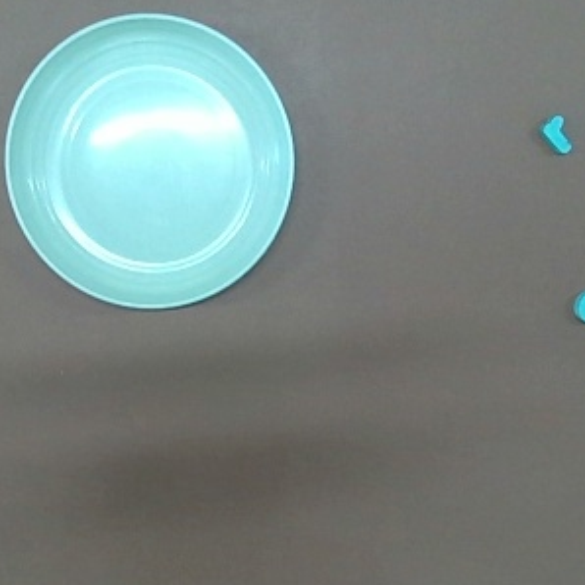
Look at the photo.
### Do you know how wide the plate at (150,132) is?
That'd be about 19.7 centimeters.

